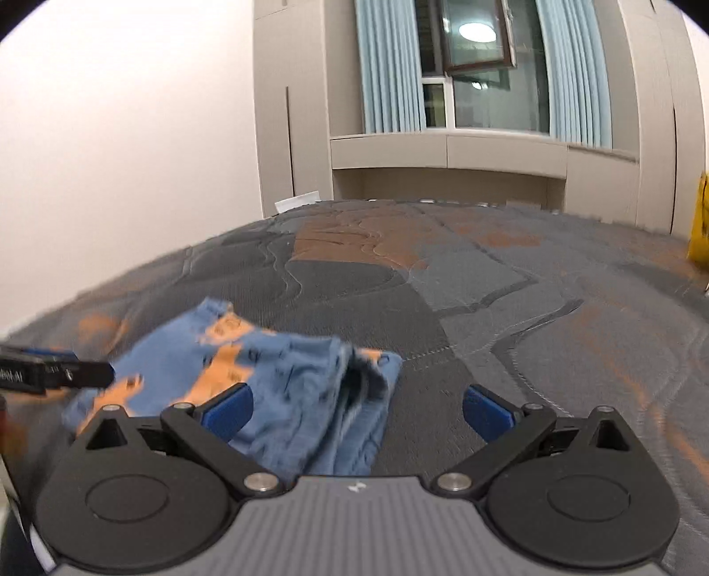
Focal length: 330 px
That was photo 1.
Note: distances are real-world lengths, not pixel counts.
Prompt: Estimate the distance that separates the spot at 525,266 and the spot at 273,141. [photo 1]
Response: I get 1.89m.

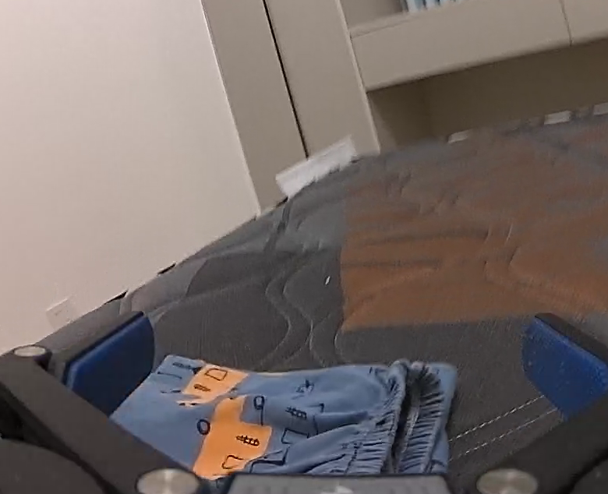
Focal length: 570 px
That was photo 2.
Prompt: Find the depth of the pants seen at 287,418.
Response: Approximately 0.30m.

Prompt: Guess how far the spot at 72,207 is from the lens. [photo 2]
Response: Somewhere near 1.54m.

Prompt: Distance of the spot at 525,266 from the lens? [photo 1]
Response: 0.50m or so.

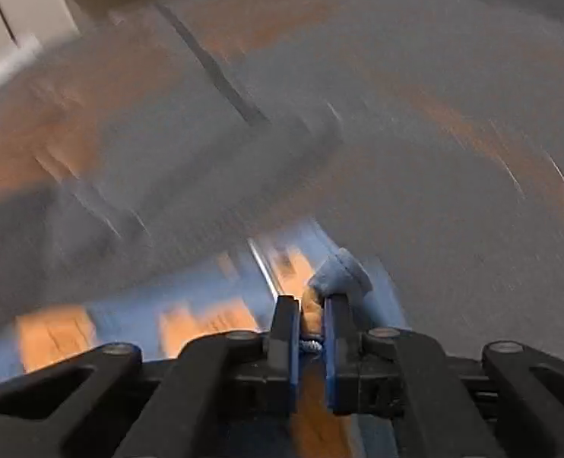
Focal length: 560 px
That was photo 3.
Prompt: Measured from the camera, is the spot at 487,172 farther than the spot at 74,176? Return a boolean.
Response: False

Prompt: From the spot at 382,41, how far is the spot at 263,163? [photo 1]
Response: Straight line: 1.22m.

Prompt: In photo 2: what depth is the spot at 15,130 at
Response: 1.39m, roughly.

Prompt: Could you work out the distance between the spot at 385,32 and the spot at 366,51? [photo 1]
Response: About 0.21m apart.

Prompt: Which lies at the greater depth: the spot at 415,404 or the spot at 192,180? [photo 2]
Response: The spot at 192,180 is the more distant one.

